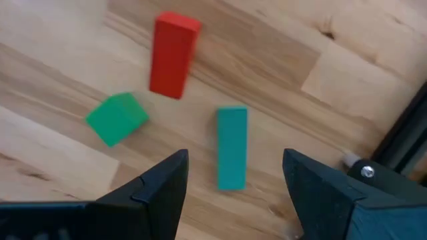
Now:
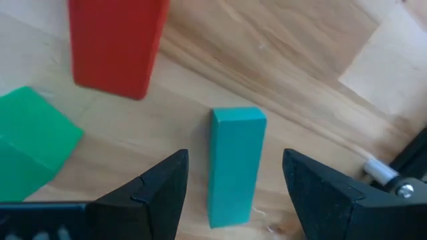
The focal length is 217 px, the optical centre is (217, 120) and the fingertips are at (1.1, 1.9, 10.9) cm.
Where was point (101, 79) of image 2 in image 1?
[162, 87]
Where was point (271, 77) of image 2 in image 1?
[253, 88]
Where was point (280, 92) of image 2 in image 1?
[259, 96]
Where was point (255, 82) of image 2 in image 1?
[243, 91]
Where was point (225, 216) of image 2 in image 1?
[227, 182]
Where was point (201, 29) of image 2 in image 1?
[213, 63]
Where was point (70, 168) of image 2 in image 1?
[138, 139]
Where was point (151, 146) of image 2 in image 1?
[184, 129]
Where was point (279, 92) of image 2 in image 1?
[258, 96]
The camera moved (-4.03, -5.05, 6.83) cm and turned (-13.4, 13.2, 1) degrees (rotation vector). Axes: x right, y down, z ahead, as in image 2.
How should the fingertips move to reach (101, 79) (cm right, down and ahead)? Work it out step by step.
In image 1: (162, 87)
Lens distortion: small
Corrected for the turn = (162, 87) rotated by (13.4, -13.2, -1) degrees = (97, 27)
Parallax in y = 27 - 79 = -52 px
Pixels from centre = 27 - 120 = -93 px
Depth = (focal length * move down - pixels from centre * move ahead) / parallax = (217 * (-5.05) - (-93) * 6.83) / (-52) = (-1095.85 - (-635.19)) / (-52) = -460.66 / (-52) = 8.9 cm
Right of the camera = (x - centre x) * depth / focal length = (101 - 217) * 8.9 / 217 = -4.8 cm
Down from the camera = (y - centre y) * depth / focal length = (79 - 120) * 8.9 / 217 = -1.7 cm
Offset = (right, down, depth) - fingertips = (-4.8, -1.7, 8.9) - (1.1, 1.9, 10.9) = (-5.9, -3.6, -2.0) cm
Would the fingertips close on that exact spot? no
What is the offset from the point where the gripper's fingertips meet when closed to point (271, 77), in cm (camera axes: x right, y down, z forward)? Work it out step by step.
In image 1: (253, 88)
Lens distortion: small
Corrected for the turn = (253, 88) rotated by (13.4, -13.2, -1) degrees = (202, 34)
Parallax in x = 202 - 271 = -69 px
Pixels from centre = 202 - 217 = -15 px
Depth = (focal length * move right - pixels from centre * move ahead) / parallax = (217 * (-4.03) - (-15) * 6.83) / (-69) = (-874.51 - (-102.45)) / (-69) = -772.06 / (-69) = 11.2 cm
Right of the camera = (x - centre x) * depth / focal length = (271 - 217) * 11.2 / 217 = 2.8 cm
Down from the camera = (y - centre y) * depth / focal length = (77 - 120) * 11.2 / 217 = -2.2 cm
Offset = (right, down, depth) - fingertips = (2.8, -2.2, 11.2) - (1.1, 1.9, 10.9) = (1.7, -4.1, 0.3) cm
Would the fingertips close on that exact spot? no
